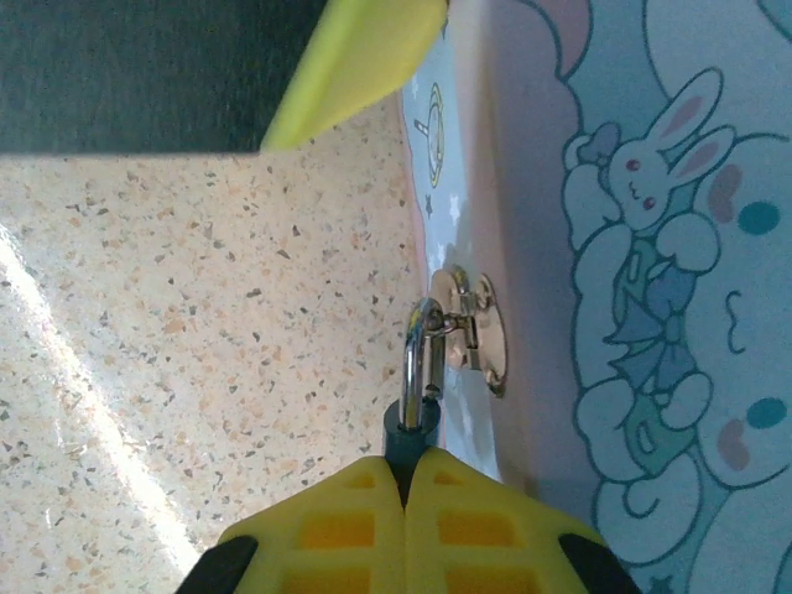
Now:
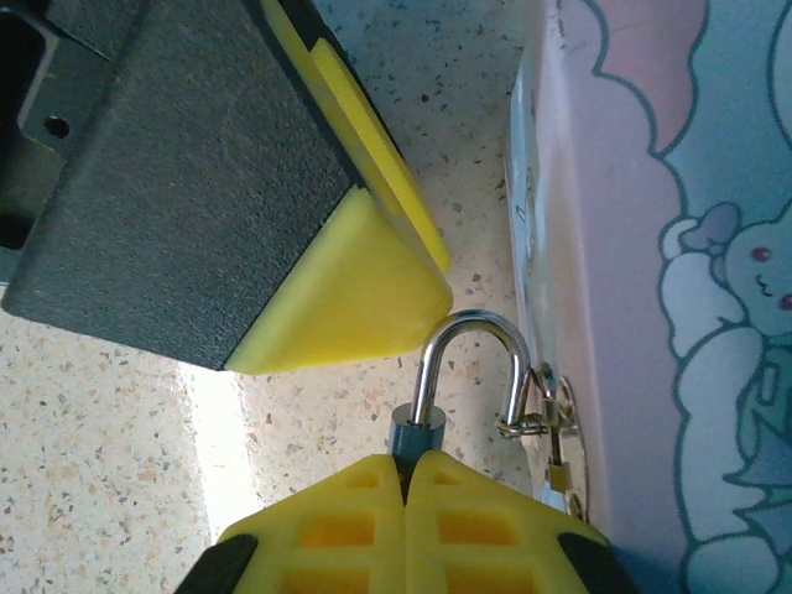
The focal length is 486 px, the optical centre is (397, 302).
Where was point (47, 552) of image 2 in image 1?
[77, 441]
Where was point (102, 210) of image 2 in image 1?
out of view
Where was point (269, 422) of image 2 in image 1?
[297, 234]
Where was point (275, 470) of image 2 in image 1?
[316, 281]
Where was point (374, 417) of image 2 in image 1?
[402, 203]
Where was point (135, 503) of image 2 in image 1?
[168, 358]
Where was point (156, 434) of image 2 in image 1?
[170, 280]
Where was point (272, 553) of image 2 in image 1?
on the gripper
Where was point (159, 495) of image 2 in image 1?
[193, 342]
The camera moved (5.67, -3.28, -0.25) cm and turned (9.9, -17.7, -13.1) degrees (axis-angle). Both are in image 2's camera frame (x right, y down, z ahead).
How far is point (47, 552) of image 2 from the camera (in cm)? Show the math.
Same point in image 1: (77, 441)
Lens distortion: small
Corrected for the turn = (77, 441) rotated by (-9.9, 17.7, 13.1) degrees = (221, 454)
Disparity in x = 221 - 47 = 174 px
Pixels from centre = 221 - 397 = -176 px
Depth = (focal length * move right - pixels from centre * move ahead) / disparity = (486 * 5.67 - (-176) * (-0.25)) / 174 = (2755.62 - 44) / 174 = 2711.62 / 174 = 15.6 cm
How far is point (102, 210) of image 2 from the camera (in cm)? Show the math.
Same point in image 1: out of view, so can't triangulate
Depth ~ 6.3 cm
